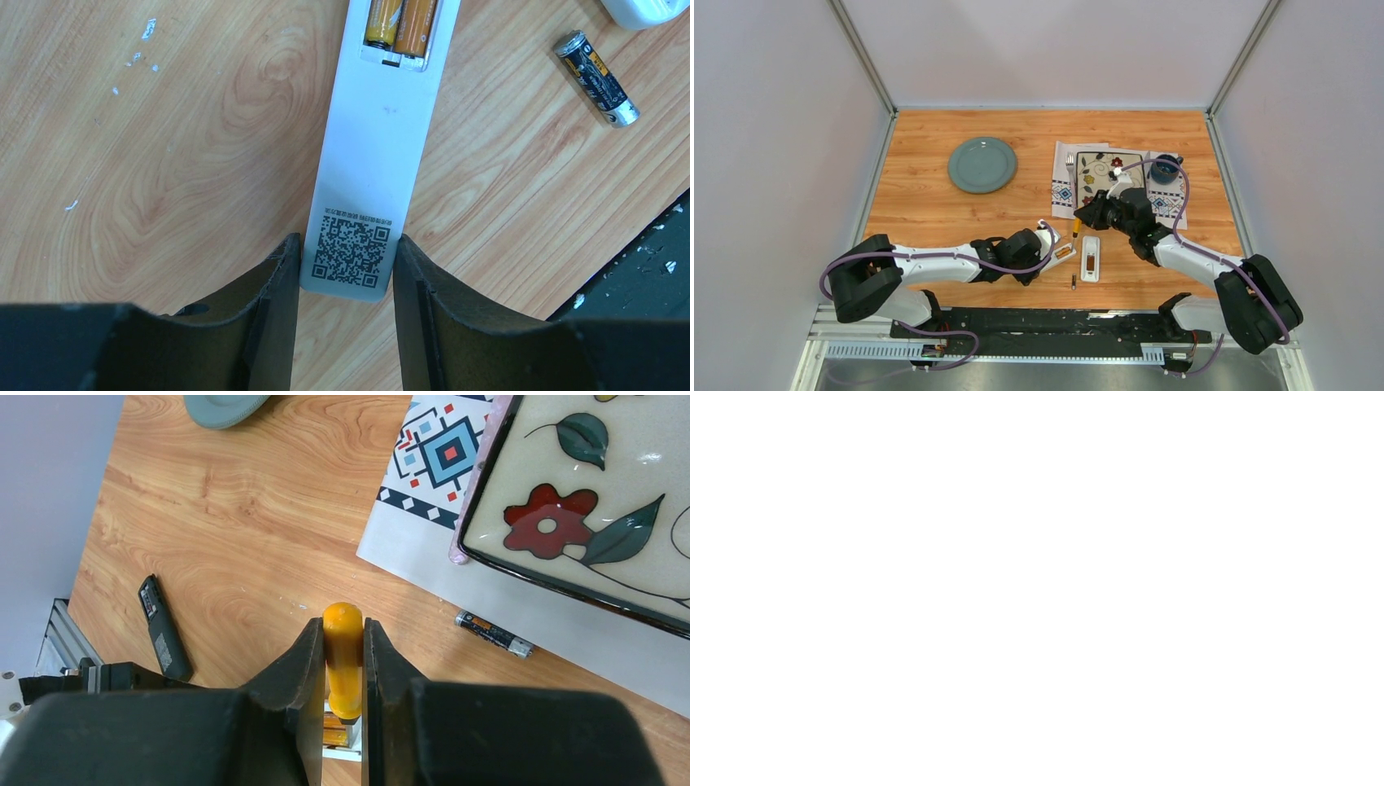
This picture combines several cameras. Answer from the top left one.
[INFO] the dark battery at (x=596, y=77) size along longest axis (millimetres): 43
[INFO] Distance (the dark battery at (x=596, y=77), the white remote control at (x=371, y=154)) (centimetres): 9.2
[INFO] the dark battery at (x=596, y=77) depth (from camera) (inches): 5.2
